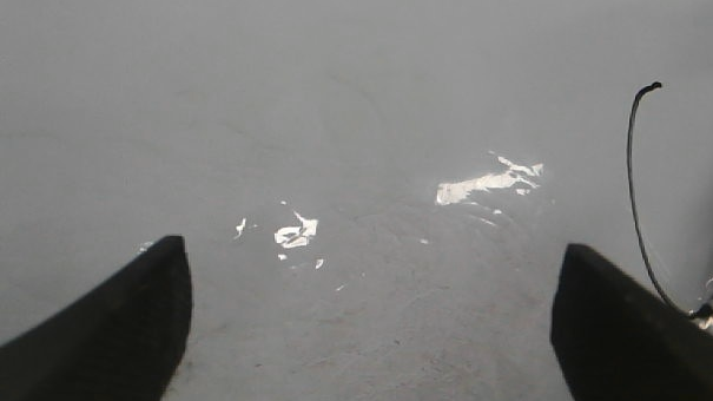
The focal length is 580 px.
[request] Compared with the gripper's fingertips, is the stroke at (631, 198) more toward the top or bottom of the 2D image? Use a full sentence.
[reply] The stroke at (631, 198) is closer to the top edge than the gripper's fingertips.
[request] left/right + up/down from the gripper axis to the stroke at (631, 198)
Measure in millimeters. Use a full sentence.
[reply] Aligning the claw with the stroke at (631, 198) in gripper coordinates takes 119mm right and 59mm down.
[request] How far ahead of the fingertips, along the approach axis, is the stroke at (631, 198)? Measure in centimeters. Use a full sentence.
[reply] Moving straight along its axis, the tool tip reaches the level of the stroke at (631, 198) after 14.1cm.
